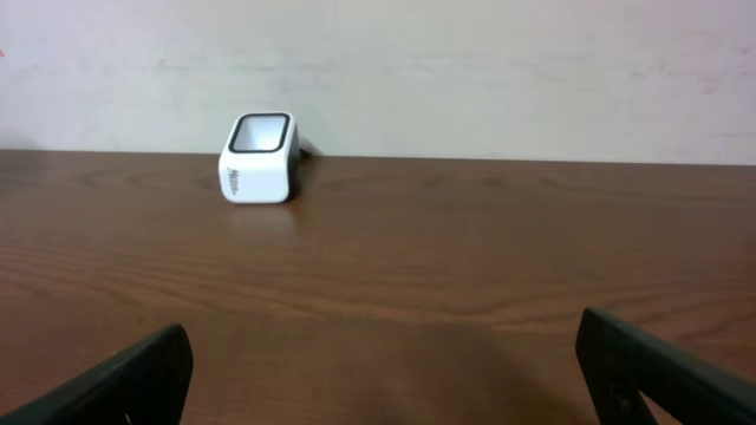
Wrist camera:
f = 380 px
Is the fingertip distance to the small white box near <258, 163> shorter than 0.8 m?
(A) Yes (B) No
(A) Yes
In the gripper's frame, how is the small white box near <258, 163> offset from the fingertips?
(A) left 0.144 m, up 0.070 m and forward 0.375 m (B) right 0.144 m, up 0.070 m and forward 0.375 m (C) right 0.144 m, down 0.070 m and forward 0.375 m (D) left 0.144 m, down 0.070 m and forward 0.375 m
(D) left 0.144 m, down 0.070 m and forward 0.375 m
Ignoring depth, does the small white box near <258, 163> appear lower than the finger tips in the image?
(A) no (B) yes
(A) no
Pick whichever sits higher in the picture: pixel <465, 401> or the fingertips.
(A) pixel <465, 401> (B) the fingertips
(B) the fingertips
